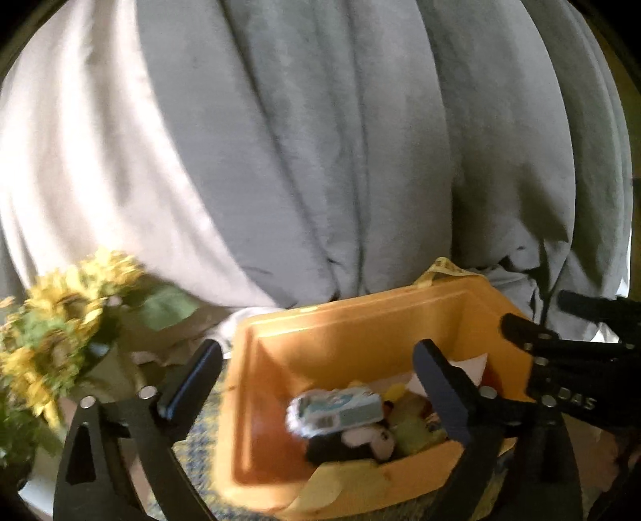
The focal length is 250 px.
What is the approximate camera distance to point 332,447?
0.535 ft

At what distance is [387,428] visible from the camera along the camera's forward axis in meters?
0.186

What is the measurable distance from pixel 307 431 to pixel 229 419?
0.068 metres

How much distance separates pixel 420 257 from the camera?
297 millimetres

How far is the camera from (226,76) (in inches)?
6.70

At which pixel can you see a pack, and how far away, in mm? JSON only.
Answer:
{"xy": [336, 410], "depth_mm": 183}

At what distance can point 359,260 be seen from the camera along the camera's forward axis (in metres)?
0.320

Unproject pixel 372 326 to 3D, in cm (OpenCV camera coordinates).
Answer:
(6.1, 6.0, 26.6)

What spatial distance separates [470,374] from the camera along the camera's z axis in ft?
0.719

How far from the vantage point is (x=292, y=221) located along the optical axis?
270 millimetres

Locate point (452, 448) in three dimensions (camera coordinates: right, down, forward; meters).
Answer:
(0.082, 0.107, 0.104)

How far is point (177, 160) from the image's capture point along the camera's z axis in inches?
11.38

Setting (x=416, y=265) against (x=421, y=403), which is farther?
(x=416, y=265)

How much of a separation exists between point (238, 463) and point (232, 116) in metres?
0.290

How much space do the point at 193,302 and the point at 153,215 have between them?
0.136 m

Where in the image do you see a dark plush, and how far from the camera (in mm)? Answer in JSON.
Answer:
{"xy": [352, 441], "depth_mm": 165}

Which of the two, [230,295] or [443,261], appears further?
[230,295]

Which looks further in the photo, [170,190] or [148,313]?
[170,190]

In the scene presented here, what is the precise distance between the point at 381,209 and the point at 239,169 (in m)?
0.159
